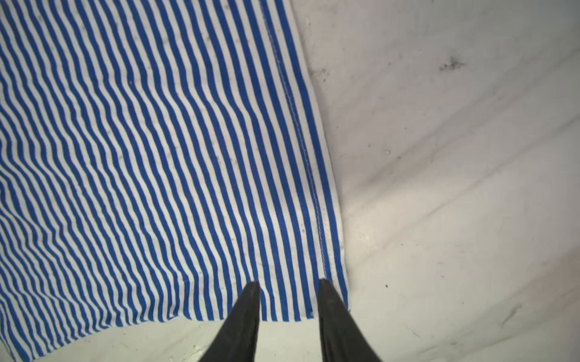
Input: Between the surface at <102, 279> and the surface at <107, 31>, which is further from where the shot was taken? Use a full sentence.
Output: Between the surface at <107, 31> and the surface at <102, 279>, the object deeper in the scene is the surface at <102, 279>.
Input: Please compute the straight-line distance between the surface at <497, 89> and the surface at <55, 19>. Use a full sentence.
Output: The estimated distance from the surface at <55, 19> to the surface at <497, 89> is 11.5 inches.
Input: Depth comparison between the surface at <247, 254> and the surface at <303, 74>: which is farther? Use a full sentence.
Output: Depth comparison of the surface at <247, 254> and the surface at <303, 74>: the farther is the surface at <247, 254>.
